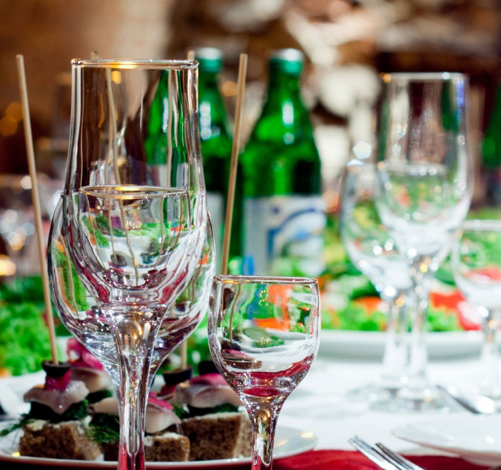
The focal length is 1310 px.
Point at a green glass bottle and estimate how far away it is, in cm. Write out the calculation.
Pixel: (283, 179)
Edge pixels: (283, 49), (285, 274)
Size in pixels = √((285 − 283)² + (274 − 49)²) = 225 px
Actual size ≈ 20.3 cm
Depth = focal length × actual size ÷ size in pixels = 1310 × 20.3 ÷ 225 = 118.2 cm
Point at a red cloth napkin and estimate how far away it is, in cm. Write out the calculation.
Pixel: (364, 461)
Edge pixels: (274, 461), (485, 467)
Size in pixels = √((485 − 274)² + (467 − 461)²) = 211 px
Actual size ≈ 10.1 cm
Depth = focal length × actual size ÷ size in pixels = 1310 × 10.1 ÷ 211 = 62.7 cm
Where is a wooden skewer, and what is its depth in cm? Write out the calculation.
Pixel: (38, 208)
Edge pixels: (18, 54), (55, 364)
Size in pixels = √((55 − 18)² + (364 − 54)²) = 312 px
Actual size ≈ 14.8 cm
Depth = focal length × actual size ÷ size in pixels = 1310 × 14.8 ÷ 312 = 62.1 cm
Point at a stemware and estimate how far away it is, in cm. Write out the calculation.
Pixel: (424, 189)
Edge pixels: (419, 408), (426, 75)
Size in pixels = √((426 − 419)² + (408 − 75)²) = 333 px
Actual size ≈ 20.2 cm
Depth = focal length × actual size ÷ size in pixels = 1310 × 20.2 ÷ 333 = 79.5 cm
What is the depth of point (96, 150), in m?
0.557
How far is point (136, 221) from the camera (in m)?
0.538
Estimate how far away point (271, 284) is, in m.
0.564
